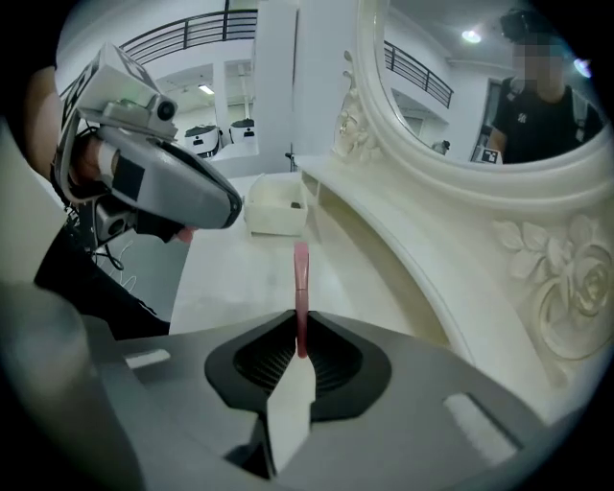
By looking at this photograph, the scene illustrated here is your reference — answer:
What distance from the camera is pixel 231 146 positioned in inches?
52.81

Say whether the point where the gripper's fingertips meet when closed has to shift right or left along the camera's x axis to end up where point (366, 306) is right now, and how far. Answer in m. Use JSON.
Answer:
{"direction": "right", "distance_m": 0.091}

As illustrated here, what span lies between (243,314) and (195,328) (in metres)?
0.066

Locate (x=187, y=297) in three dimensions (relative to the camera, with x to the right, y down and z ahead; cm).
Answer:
(-16.8, 8.0, 16.6)

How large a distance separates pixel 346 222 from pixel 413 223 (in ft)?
0.526

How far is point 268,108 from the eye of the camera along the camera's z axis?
2.461 ft

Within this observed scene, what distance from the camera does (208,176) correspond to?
0.084m

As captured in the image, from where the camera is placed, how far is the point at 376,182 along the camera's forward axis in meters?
0.282

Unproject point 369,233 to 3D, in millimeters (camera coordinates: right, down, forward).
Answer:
(138, -17, 295)

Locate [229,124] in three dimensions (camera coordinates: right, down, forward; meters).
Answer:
(-1.395, -2.175, 2.070)

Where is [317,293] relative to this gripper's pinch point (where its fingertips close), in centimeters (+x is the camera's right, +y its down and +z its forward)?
(2.3, 1.9, 8.5)

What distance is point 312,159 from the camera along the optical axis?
40.0 centimetres

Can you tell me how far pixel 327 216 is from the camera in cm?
33.5

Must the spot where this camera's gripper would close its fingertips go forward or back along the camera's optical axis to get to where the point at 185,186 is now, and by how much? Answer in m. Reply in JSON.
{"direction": "back", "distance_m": 0.051}

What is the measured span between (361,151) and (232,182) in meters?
0.438

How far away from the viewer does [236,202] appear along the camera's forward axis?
0.080 m

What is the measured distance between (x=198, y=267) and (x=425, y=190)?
38.6 centimetres

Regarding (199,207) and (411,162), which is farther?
(411,162)

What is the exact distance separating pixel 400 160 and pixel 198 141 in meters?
2.765

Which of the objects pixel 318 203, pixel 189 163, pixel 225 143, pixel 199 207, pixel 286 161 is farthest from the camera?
pixel 225 143

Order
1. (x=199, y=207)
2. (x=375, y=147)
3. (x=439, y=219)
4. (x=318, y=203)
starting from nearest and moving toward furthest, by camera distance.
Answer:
(x=199, y=207) < (x=439, y=219) < (x=375, y=147) < (x=318, y=203)

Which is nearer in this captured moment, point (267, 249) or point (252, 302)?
point (252, 302)

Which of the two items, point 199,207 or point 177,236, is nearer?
point 199,207

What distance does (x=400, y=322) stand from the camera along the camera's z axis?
0.161 meters

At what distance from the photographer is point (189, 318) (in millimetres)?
146

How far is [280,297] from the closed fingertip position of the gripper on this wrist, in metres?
0.085

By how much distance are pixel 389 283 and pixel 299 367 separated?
176 mm
